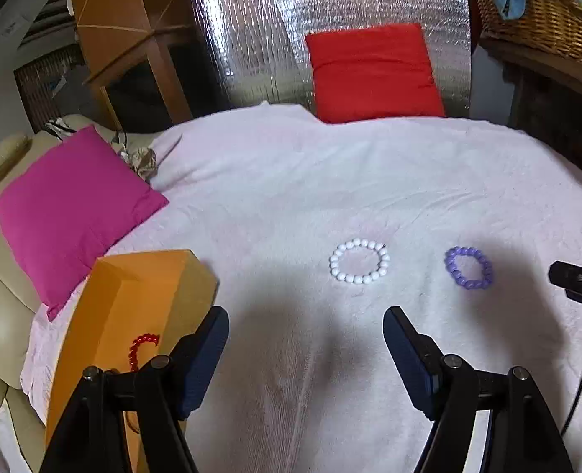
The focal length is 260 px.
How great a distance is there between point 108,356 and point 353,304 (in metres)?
0.322

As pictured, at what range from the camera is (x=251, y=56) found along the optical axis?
789 mm

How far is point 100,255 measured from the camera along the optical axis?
1.392 ft

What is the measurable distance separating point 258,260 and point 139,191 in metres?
0.369

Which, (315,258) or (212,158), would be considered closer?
(315,258)

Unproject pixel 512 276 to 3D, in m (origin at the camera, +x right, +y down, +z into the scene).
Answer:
(0.242, 0.042, 0.203)

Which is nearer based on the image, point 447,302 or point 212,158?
point 447,302

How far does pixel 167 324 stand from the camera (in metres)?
0.201

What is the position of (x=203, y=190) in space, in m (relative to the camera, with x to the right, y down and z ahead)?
(-0.183, -0.095, 0.508)

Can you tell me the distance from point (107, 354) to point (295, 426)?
0.872 ft

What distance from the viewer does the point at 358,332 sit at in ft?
0.719

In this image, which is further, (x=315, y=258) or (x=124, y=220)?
(x=124, y=220)

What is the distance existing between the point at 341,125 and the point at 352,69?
0.885 ft

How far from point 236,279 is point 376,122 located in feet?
1.572

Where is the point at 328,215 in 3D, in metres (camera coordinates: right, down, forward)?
(0.049, -0.028, 0.341)

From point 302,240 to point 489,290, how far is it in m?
0.227

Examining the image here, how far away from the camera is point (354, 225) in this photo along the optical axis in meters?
0.314

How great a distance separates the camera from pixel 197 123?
2.090 feet

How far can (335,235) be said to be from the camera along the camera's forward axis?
0.312 metres

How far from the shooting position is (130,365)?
0.758 feet

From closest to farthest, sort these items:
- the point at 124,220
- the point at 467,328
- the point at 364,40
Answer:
the point at 467,328 → the point at 124,220 → the point at 364,40

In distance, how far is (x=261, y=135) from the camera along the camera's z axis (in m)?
0.558

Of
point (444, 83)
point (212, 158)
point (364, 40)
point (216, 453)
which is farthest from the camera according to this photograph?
point (444, 83)
